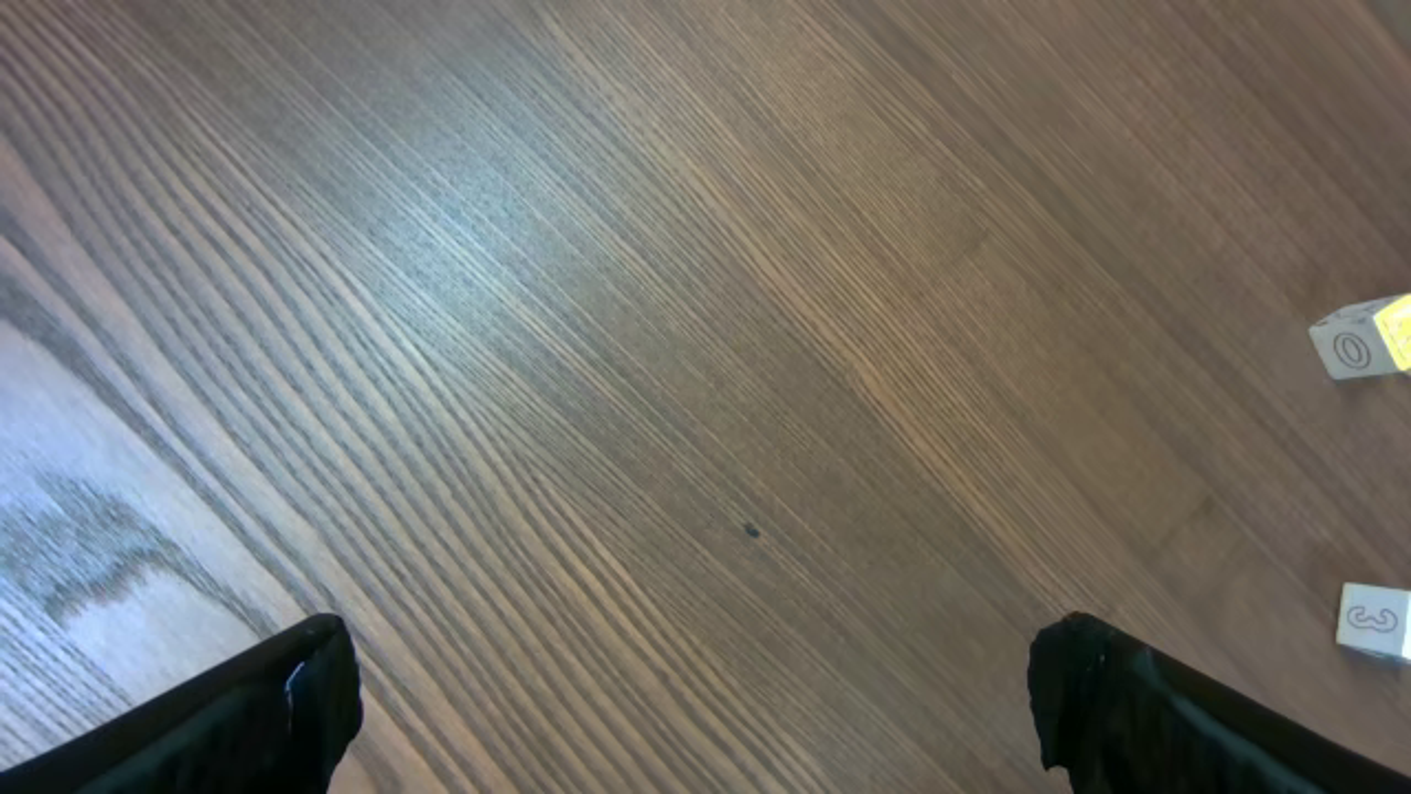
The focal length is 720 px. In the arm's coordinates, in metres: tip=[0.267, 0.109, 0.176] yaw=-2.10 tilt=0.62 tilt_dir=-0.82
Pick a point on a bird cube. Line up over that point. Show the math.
Bird cube: pixel (1359, 334)
Going straight down, the gripper lands at: (606, 548)
Error right in the image ~ 0.356 m
Error up in the image ~ 0.100 m
Image right, in the arm's axes = (cos(yaw), sin(yaw)) = (cos(-2.10), sin(-2.10)) = (-0.505, -0.863)
Image up, in the arm's axes = (-sin(yaw), cos(yaw)) = (0.863, -0.505)
Move = error right * image right + error up * image up = 0.356 * (-0.505, -0.863) + 0.100 * (0.863, -0.505) = (-0.093, -0.358) m
Target = tip + move = (0.267, 0.109) + (-0.093, -0.358) = (0.174, -0.249) m
Length of the move = sqrt((-0.093)**2 + (-0.358)**2) = 0.370 m
Lined up before the move (within 0.02 m)? 0.370 >= 0.02, so no
